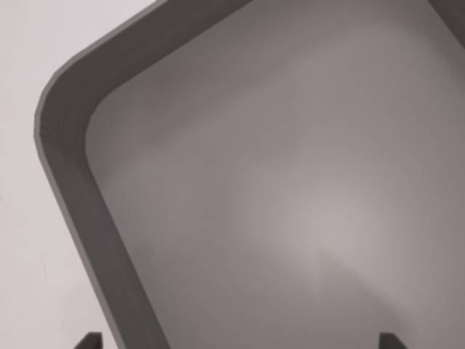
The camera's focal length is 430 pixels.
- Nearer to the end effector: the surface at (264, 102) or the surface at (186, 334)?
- The surface at (186, 334).
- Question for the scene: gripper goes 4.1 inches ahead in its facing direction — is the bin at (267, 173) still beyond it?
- Yes.
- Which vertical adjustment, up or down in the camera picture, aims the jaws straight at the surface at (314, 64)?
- Up.
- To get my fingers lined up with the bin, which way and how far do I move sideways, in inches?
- 0.7 inches to the right.
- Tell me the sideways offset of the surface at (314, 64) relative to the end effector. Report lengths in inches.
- 1.8 inches to the right.
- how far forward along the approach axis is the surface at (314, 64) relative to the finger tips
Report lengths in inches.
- 6.7 inches.
